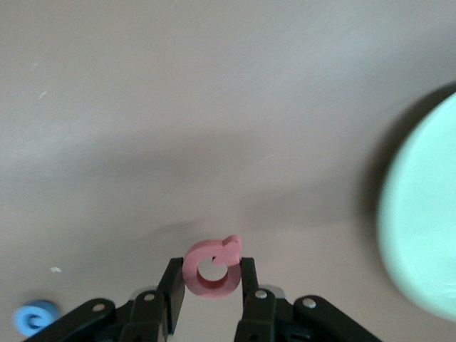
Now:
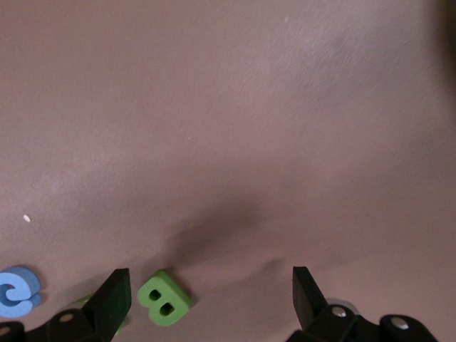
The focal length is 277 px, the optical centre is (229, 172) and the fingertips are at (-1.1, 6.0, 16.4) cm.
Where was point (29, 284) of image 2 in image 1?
[52, 314]
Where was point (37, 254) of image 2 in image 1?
[57, 291]
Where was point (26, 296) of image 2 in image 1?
[48, 323]
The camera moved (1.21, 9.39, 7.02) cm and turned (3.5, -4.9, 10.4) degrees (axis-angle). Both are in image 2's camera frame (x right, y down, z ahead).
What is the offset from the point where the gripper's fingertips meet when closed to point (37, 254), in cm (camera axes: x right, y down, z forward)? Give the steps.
Match in image 1: (57, 291)
Lens distortion: small
With the camera's turn undone = (57, 291) rotated by (-3.5, 4.9, -10.4) degrees = (108, 333)
Parallax in y = 333 - 254 = 79 px
Pixels from centre = 333 - 172 = 161 px
Depth = (focal length * move down - pixels from centre * move ahead) / parallax = (277 * 9.39 - 161 * 7.02) / 79 = (2601.03 - 1130.22) / 79 = 1470.81 / 79 = 18.6 cm
Right of the camera ~ -13.1 cm
Down from the camera ~ 5.6 cm
Offset = (right, down, depth) - fingertips = (-13.1, 5.6, 18.6) - (-1.1, 6.0, 16.4) = (-12.0, -0.4, 2.2) cm
Between the fingers? no
